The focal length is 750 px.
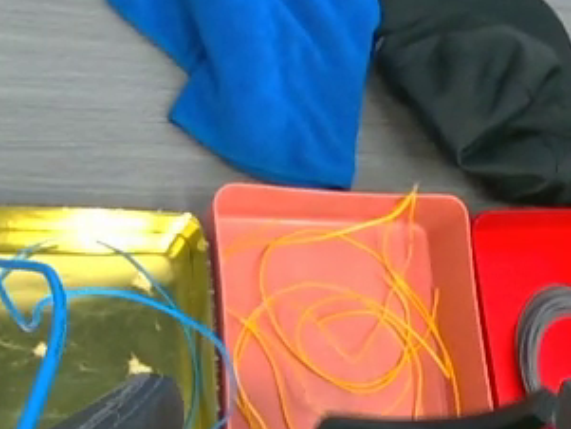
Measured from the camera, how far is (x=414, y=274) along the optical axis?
0.560m

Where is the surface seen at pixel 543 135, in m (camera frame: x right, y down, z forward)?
(0.198, -0.061, 0.561)

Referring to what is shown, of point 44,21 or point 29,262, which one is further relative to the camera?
point 44,21

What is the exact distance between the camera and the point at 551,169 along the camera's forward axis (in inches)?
21.33

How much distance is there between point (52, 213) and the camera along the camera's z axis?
1.452 ft

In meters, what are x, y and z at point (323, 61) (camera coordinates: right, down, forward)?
(0.028, -0.108, 0.549)

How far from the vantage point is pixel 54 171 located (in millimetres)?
499

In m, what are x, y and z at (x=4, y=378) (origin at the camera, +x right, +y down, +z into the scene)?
(-0.162, 0.096, 0.448)

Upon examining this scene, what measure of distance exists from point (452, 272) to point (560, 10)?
0.318 meters

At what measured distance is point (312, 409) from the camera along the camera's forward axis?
50.4 centimetres

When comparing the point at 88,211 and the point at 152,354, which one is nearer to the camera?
the point at 88,211

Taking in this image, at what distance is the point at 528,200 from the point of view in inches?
22.94

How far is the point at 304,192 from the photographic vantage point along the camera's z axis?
48.9cm

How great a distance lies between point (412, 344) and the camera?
1.781 feet

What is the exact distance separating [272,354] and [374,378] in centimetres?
7.9

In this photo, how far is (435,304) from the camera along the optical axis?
21.80 inches

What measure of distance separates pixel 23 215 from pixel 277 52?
7.90 inches

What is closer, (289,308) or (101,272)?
(101,272)

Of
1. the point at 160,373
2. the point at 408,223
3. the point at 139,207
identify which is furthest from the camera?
the point at 408,223

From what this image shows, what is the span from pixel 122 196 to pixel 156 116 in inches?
2.47

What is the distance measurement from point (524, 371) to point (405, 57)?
25.5cm

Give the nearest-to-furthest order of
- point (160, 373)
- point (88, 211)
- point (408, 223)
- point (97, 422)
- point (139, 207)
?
1. point (97, 422)
2. point (88, 211)
3. point (160, 373)
4. point (139, 207)
5. point (408, 223)

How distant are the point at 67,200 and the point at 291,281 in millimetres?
155
